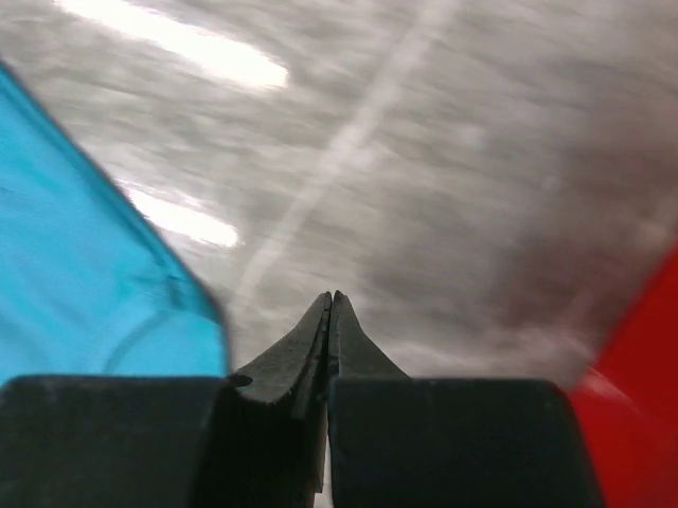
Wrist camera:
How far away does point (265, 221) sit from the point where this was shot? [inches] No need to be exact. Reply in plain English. Point (265, 221) has a depth from the camera of 6in.
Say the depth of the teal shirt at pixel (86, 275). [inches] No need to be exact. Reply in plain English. Measured from the camera, the teal shirt at pixel (86, 275) is 7in away.
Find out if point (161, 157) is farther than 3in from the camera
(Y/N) Y
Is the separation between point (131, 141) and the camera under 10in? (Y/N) Y
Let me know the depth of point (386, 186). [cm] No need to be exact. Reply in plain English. In camera coordinates, point (386, 186) has a depth of 16cm.
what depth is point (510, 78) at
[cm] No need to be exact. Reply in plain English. Looking through the camera, point (510, 78) is about 14cm away.
